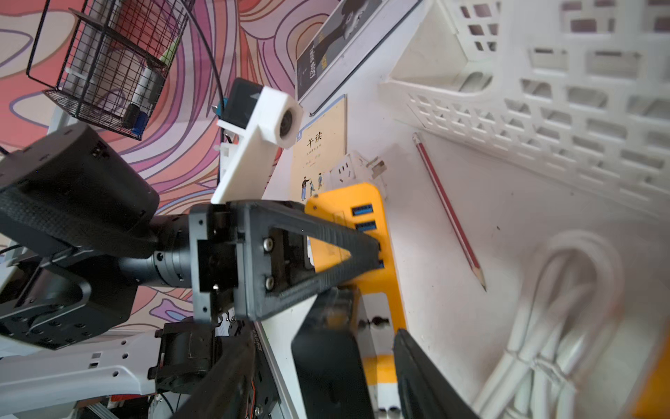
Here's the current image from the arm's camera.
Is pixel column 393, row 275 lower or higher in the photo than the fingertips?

higher

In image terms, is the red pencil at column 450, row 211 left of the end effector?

no

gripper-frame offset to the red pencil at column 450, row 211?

right: 12.7 cm / down: 2.1 cm / forward: 15.2 cm

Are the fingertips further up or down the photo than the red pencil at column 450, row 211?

down

